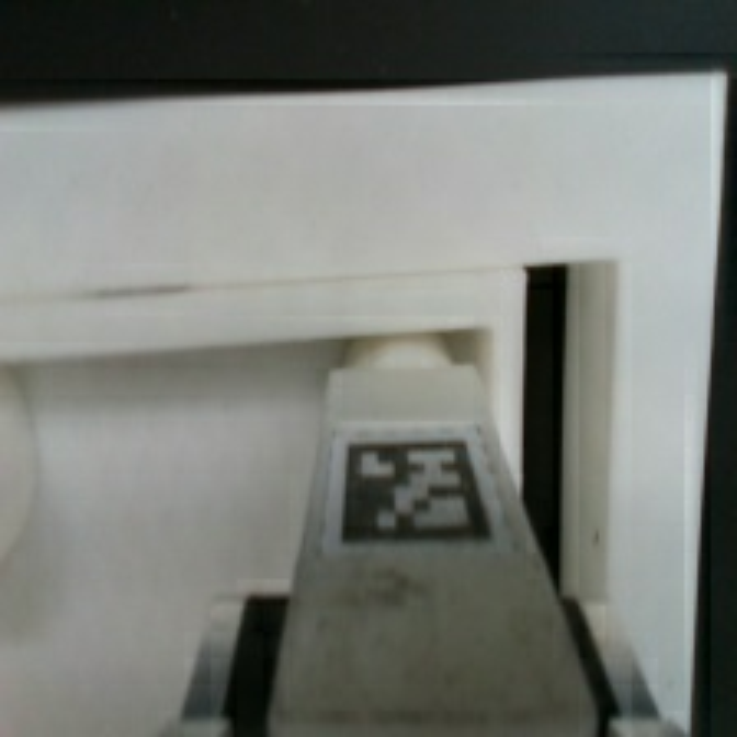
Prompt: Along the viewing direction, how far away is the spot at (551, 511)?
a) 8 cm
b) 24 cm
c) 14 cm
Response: c) 14 cm

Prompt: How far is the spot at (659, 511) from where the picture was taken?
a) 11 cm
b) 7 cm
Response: a) 11 cm

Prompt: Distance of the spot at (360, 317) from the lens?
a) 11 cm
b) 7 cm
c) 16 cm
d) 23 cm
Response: a) 11 cm

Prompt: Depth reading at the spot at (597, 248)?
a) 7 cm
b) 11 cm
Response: b) 11 cm

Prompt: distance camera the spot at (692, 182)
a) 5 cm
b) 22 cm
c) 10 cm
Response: c) 10 cm

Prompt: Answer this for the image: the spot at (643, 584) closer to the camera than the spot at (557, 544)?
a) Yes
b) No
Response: a) Yes

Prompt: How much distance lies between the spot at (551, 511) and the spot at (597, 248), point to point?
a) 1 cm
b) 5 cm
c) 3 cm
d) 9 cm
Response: b) 5 cm

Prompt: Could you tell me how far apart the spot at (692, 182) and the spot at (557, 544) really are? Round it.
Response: 6 cm

